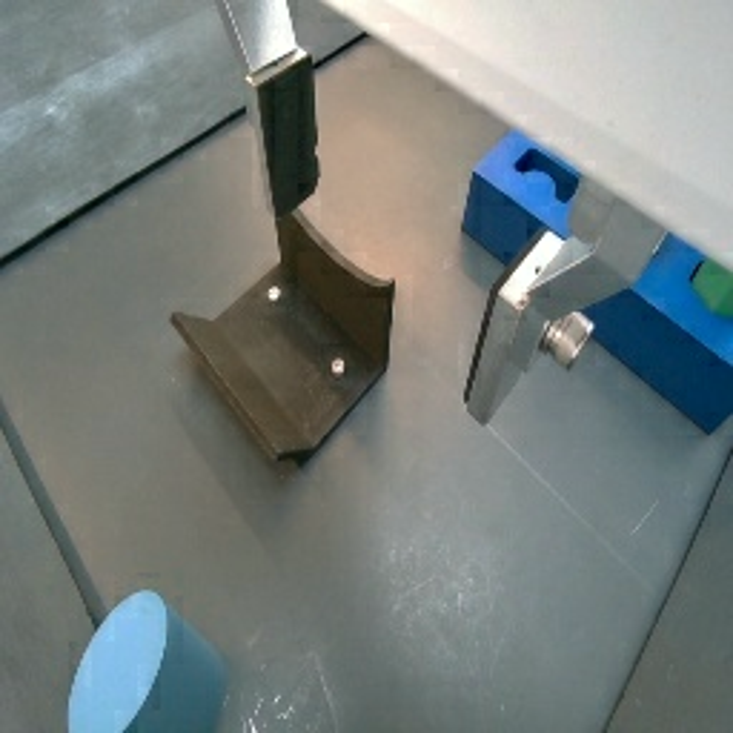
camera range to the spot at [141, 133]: 0.436m
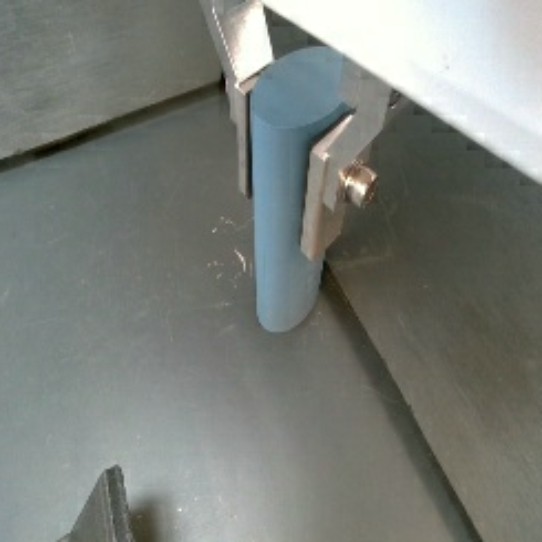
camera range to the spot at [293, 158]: 0.121m
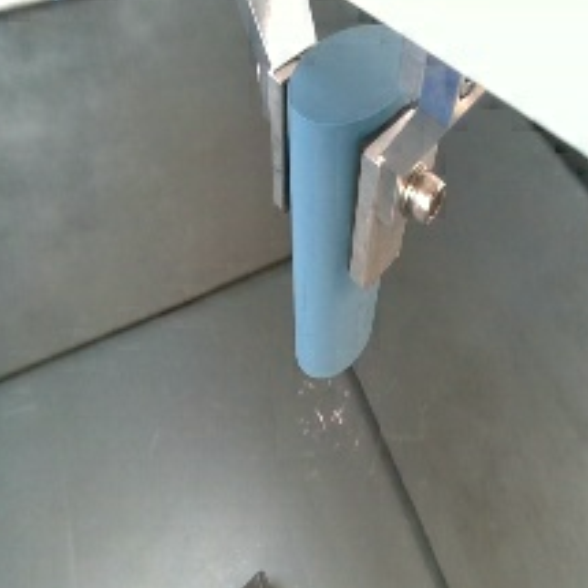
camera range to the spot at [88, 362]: 0.393m
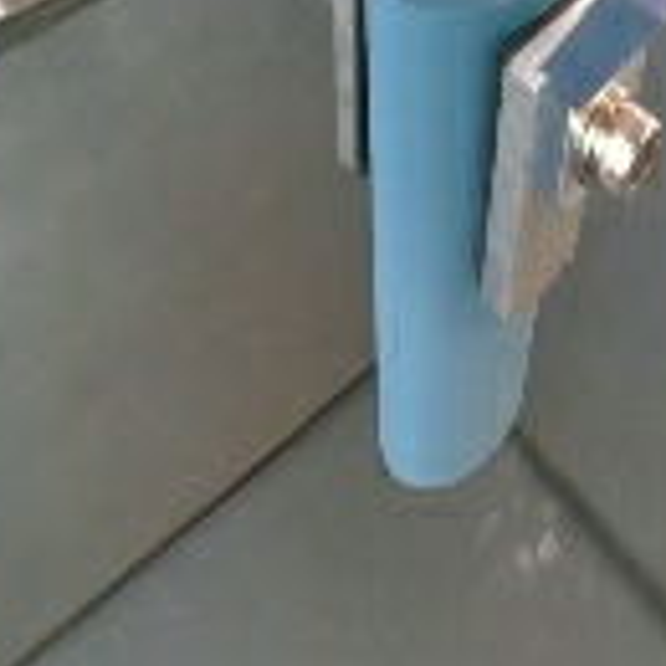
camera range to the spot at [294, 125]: 0.473m
